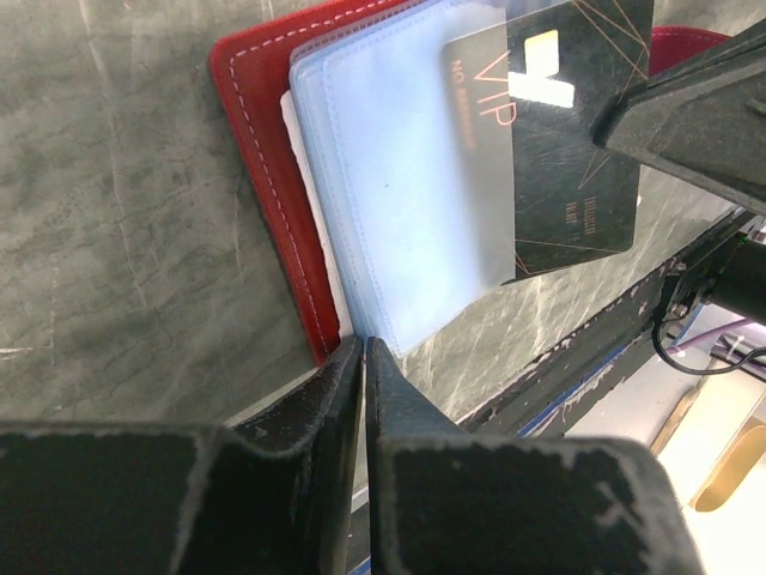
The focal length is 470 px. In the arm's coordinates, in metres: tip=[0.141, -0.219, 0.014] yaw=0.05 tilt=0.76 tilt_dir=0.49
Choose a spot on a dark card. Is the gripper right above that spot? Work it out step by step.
Dark card: at (575, 144)
Spot straight below the gripper: (364, 333)
Gap right in the image ~ 0.059 m
Gap up in the image ~ 0.057 m
Image right, in the arm's axes = (cos(yaw), sin(yaw)) = (cos(0.05), sin(0.05)) = (0.999, 0.050)
Image up, in the arm's axes = (-sin(yaw), cos(yaw)) = (-0.050, 0.999)
Move = gap right * image right + gap up * image up = 0.059 * (0.999, 0.050) + 0.057 * (-0.050, 0.999) = (0.056, 0.060) m
Target = tip + move = (0.141, -0.219) + (0.056, 0.060) = (0.197, -0.159) m
Distance to move = sqrt(0.056**2 + 0.060**2) = 0.082 m
Lined up (within 0.02 m)? 0.082 >= 0.02, so no
